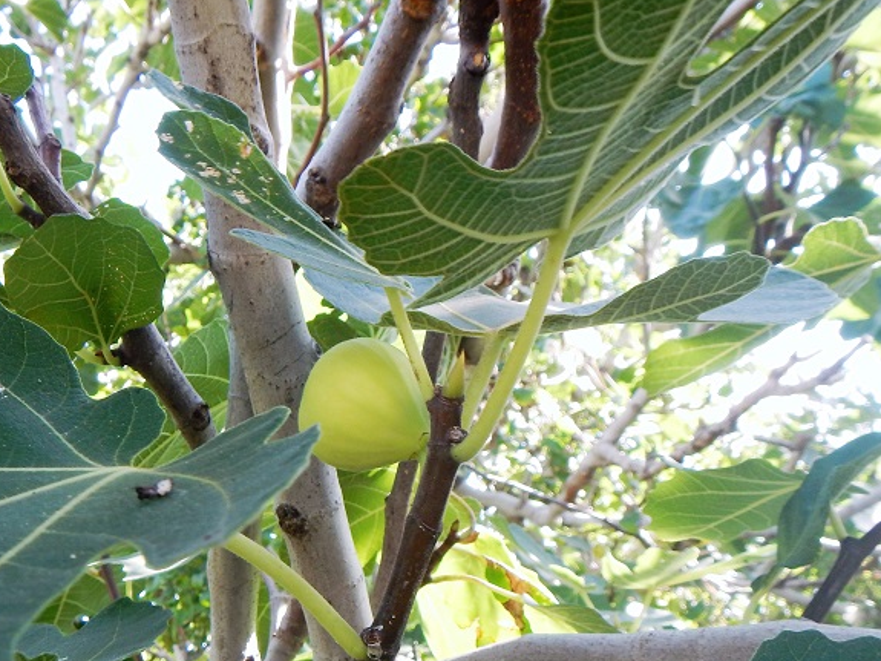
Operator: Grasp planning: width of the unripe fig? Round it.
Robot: Around 4 centimetres
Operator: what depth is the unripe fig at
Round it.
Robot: Around 32 centimetres
